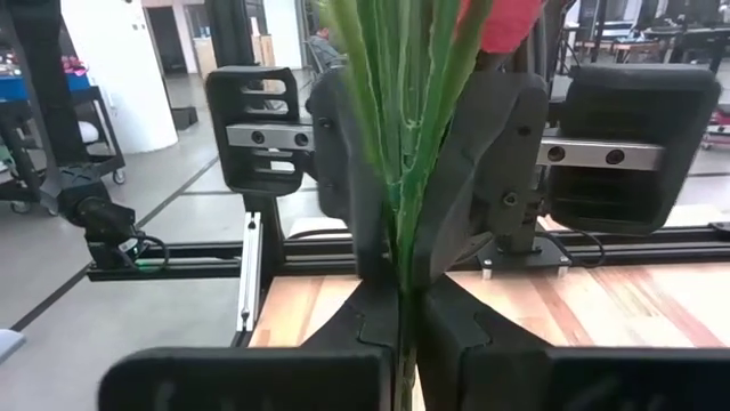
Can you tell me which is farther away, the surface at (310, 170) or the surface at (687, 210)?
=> surface at (687, 210)
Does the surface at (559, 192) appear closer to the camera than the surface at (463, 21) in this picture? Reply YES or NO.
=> NO.
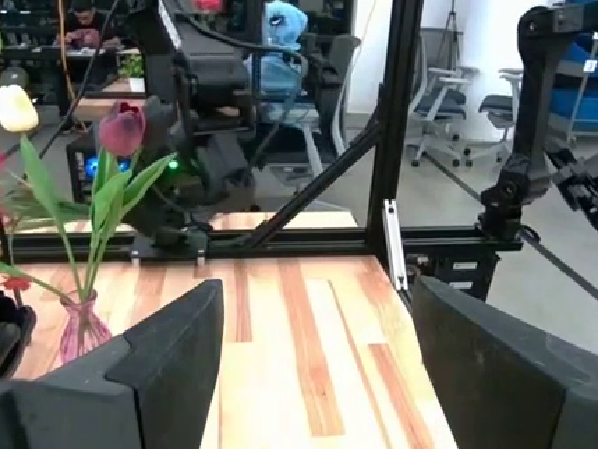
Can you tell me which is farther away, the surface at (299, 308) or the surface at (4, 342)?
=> surface at (299, 308)
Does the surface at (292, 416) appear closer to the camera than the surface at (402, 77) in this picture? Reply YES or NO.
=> YES.
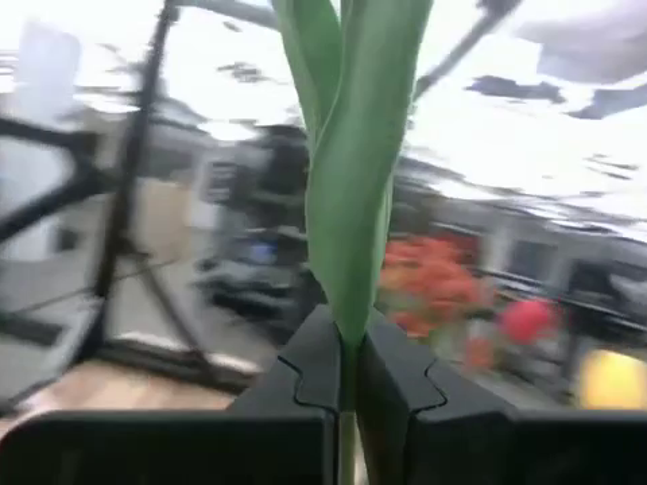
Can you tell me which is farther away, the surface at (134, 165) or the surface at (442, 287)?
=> surface at (134, 165)
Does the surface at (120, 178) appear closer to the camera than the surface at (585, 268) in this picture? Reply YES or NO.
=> YES.
